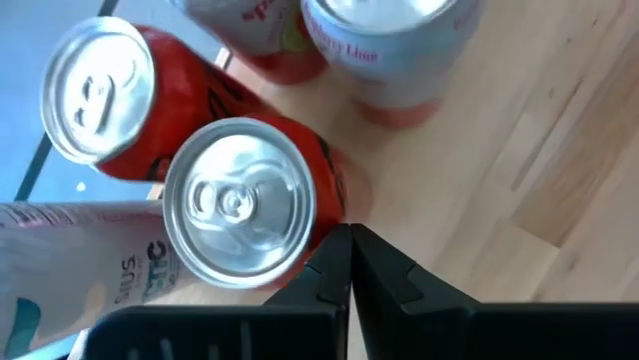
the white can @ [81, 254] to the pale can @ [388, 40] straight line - 134 mm
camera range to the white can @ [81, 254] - 121 mm
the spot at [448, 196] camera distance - 201 mm
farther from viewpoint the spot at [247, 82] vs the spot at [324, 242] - The spot at [247, 82]
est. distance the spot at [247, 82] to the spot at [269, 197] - 165 mm
